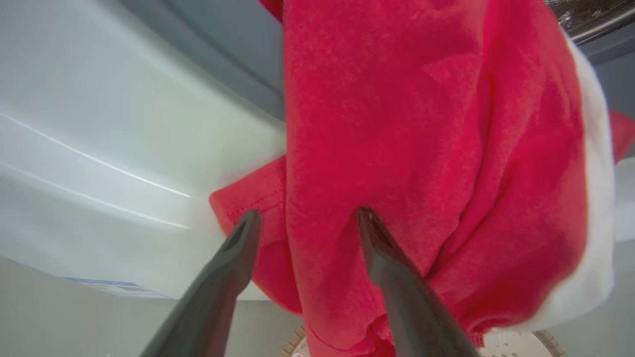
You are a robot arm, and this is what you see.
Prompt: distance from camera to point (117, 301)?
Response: Around 34.1 cm.

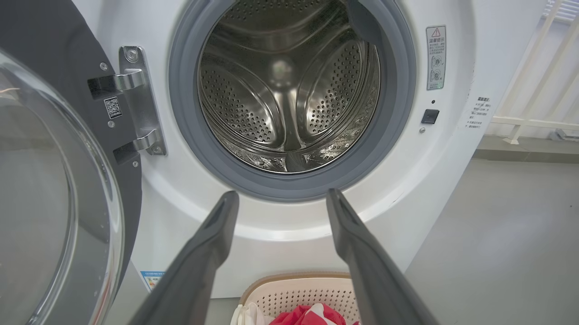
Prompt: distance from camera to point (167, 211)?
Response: Around 38.1 cm.

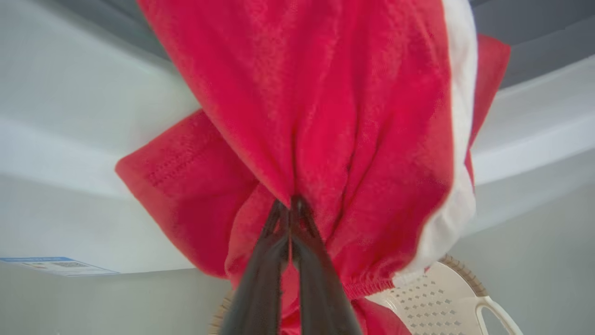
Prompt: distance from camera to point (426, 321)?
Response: Around 29.8 cm.

